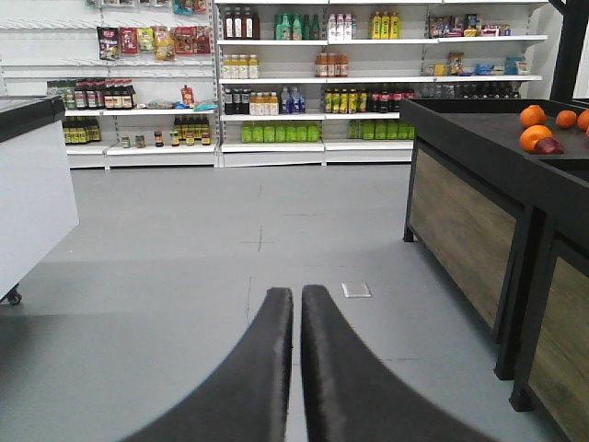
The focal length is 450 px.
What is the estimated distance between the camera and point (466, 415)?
1.32 m

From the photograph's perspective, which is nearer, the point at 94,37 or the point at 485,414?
the point at 485,414

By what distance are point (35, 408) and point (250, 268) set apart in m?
1.04

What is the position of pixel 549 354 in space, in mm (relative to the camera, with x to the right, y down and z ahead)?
(641, 368, 1142)

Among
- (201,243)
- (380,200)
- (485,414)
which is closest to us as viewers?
(485,414)

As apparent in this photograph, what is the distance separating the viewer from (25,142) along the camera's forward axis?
4.819 ft

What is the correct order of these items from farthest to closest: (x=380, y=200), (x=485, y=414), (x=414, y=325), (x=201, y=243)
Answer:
(x=380, y=200), (x=201, y=243), (x=414, y=325), (x=485, y=414)

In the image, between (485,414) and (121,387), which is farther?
(121,387)

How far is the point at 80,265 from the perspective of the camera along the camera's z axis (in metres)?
2.23

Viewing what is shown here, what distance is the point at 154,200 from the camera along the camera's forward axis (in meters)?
3.14

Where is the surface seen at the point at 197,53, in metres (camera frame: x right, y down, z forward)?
(-0.816, -1.314, 3.930)

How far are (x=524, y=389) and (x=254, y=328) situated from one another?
4.687 feet

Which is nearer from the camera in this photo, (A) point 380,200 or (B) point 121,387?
(B) point 121,387

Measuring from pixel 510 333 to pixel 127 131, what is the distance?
3589 millimetres

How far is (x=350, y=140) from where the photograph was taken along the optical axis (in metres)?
4.09

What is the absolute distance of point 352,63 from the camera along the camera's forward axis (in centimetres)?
402.3

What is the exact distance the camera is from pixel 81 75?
156.36 inches

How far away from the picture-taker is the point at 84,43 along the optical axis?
12.764ft

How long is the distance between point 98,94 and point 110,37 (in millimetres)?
487

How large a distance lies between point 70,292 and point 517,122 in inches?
80.35

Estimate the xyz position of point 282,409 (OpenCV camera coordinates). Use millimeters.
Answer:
(-1, 29, 66)

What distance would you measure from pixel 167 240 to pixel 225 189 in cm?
91.6

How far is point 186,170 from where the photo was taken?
382.2 centimetres
